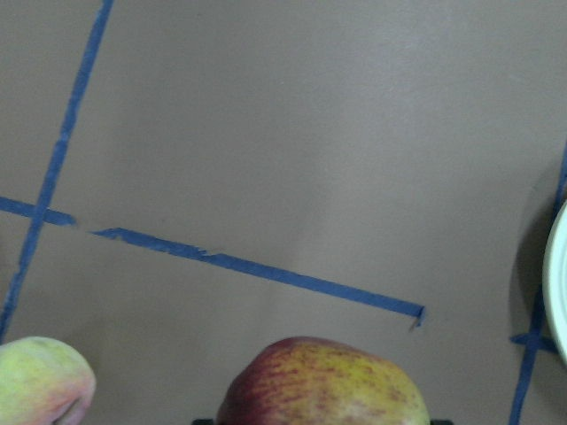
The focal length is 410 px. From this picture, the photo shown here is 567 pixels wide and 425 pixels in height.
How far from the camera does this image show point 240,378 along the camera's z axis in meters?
0.17

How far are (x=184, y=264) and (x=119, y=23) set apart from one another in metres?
0.20

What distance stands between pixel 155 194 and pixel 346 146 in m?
0.16

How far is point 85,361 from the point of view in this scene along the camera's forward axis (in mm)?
285

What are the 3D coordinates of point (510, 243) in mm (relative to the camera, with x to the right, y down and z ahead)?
(182, 26, 329)

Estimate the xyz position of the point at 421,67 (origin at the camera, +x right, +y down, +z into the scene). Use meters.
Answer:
(0.113, -0.119, 0.340)

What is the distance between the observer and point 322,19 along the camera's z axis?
34.0 centimetres

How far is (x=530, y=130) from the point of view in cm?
33.9

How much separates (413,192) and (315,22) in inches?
6.37

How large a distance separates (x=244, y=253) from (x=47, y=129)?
0.18 metres

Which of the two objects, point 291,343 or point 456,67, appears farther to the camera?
point 456,67

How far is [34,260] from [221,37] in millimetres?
228

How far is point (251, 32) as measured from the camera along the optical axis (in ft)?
1.10

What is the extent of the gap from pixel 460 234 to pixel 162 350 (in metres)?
0.25

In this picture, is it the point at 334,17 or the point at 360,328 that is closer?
the point at 360,328

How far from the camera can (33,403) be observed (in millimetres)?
235

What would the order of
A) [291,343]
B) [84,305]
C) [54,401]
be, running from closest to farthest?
[291,343] → [54,401] → [84,305]

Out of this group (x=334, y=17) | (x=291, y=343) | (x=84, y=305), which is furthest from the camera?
(x=334, y=17)

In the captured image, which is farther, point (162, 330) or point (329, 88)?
point (329, 88)

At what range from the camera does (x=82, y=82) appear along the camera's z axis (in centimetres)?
32.6

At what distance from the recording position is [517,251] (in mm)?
329

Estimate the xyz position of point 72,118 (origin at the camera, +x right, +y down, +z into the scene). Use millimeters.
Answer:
(-168, -74, 324)

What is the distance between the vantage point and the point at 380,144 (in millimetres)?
333
